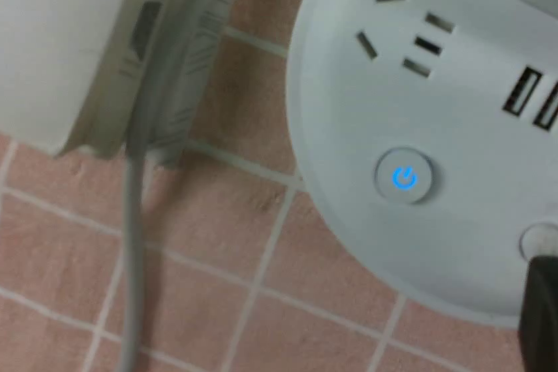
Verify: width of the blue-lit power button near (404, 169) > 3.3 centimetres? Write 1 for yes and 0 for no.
0

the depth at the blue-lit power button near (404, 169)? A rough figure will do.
It's 16 centimetres away.

